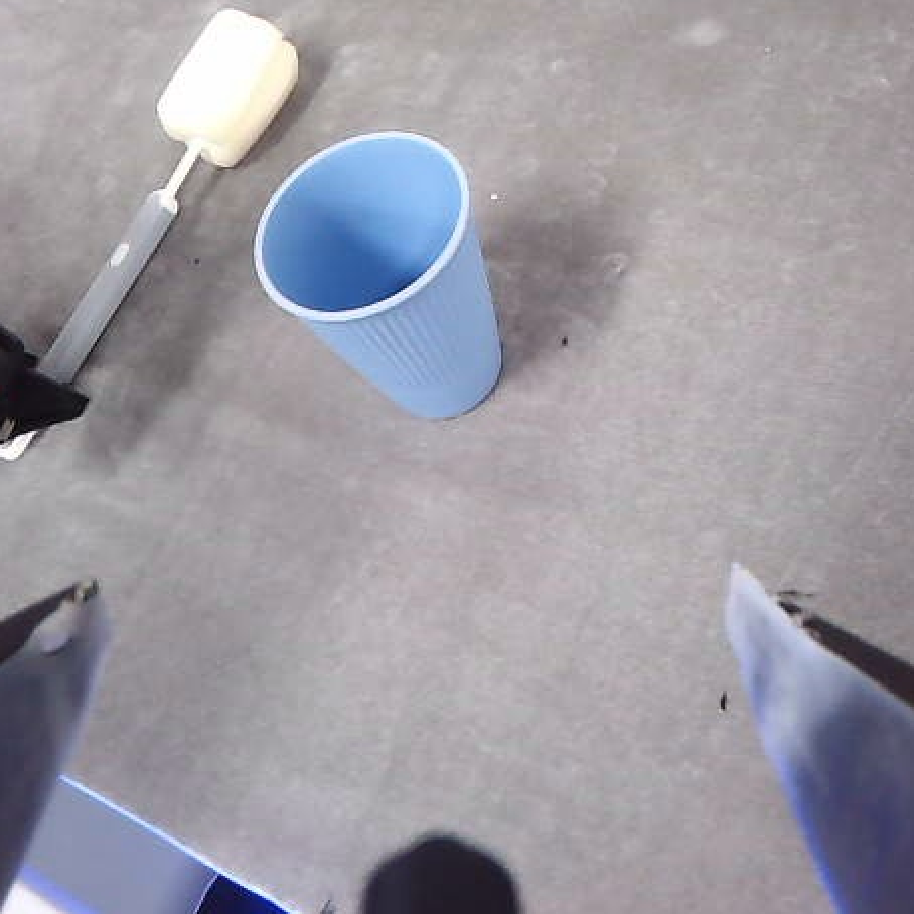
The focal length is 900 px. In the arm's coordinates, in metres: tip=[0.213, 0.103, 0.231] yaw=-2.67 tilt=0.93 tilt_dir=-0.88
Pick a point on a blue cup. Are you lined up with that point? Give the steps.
Blue cup: at (367, 250)
Spot straight below the gripper: (592, 816)
Error right in the image ≈ -0.069 m
Error up in the image ≈ 0.214 m
Image right, in the arm's axes = (cos(yaw), sin(yaw)) = (cos(-2.67), sin(-2.67)) = (-0.891, -0.454)
Image up, in the arm's axes = (-sin(yaw), cos(yaw)) = (0.454, -0.891)
Move = error right × image right + error up × image up = -0.069 × (-0.891, -0.454) + 0.214 × (0.454, -0.891) = (0.159, -0.159) m
Target = tip + move = (0.213, 0.103) + (0.159, -0.159) = (0.372, -0.056) m
Distance to move = √(0.159² + (-0.159)²) = 0.225 m
Lined up (within 0.02 m)? 0.225 ≥ 0.02, so no
